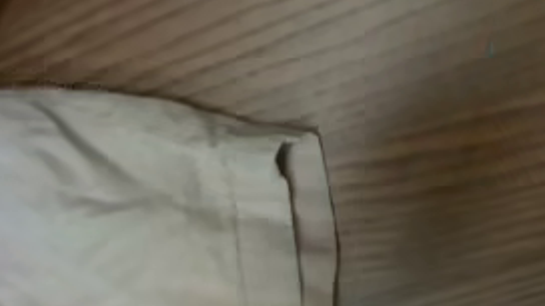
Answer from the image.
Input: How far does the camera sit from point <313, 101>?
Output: 30.4 cm
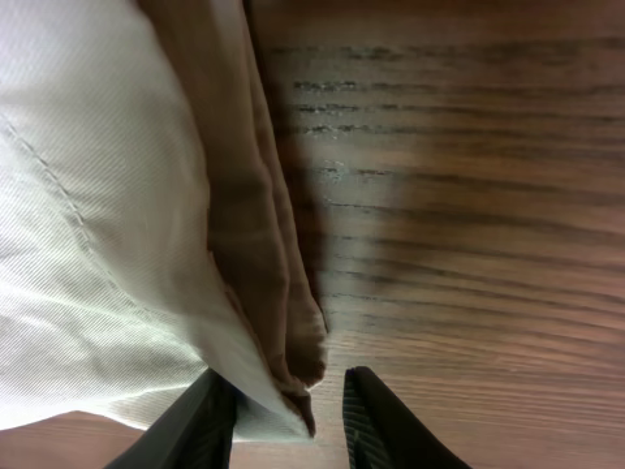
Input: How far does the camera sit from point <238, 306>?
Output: 9.2 cm
